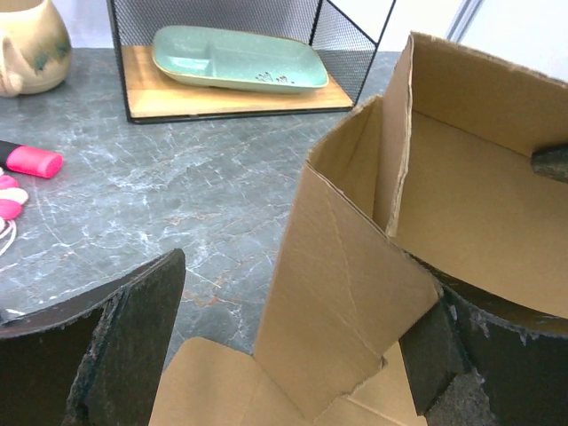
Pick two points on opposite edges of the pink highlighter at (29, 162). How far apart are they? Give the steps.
Actual size: about 2.4 cm
Edge pixels: (27, 173), (32, 147)
Apparent size = sqrt((32 - 27)^2 + (173 - 147)^2) = 26 px
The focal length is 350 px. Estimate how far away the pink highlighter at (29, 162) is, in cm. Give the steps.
Distance from the camera = focal length * actual size / apparent size = 350 * 2.4 / 26 = 32.3 cm
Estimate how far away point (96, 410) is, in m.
0.08
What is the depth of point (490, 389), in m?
0.07
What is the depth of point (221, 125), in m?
0.41
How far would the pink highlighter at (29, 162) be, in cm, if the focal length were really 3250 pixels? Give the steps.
Distance from the camera = focal length * actual size / apparent size = 3250 * 2.4 / 26 = 300.0 cm
